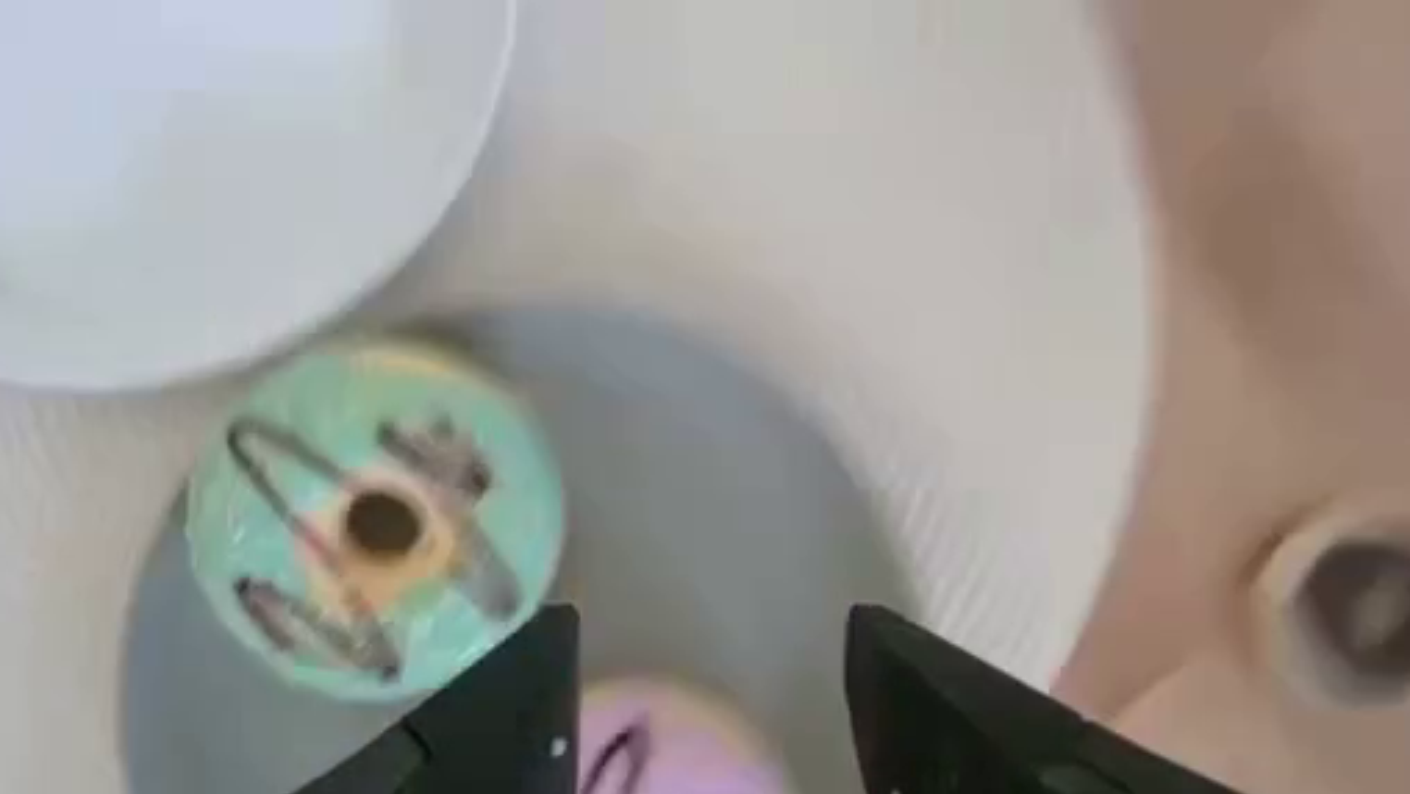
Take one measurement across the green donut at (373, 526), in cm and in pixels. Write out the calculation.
Actual size ≈ 8.1 cm
Edges: (247, 647), (504, 390)
Size in the image = sqrt((504 - 247)^2 + (647 - 390)^2) = 363 px
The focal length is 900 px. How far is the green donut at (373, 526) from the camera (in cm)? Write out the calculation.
Depth = focal length * actual size / size in the image = 900 * 8.1 / 363 = 20.1 cm
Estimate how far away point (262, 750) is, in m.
0.230
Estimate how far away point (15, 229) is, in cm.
22.5
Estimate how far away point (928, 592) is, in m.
0.245
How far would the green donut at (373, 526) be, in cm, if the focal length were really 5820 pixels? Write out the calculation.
Depth = focal length * actual size / size in the image = 5820 * 8.1 / 363 = 129.9 cm
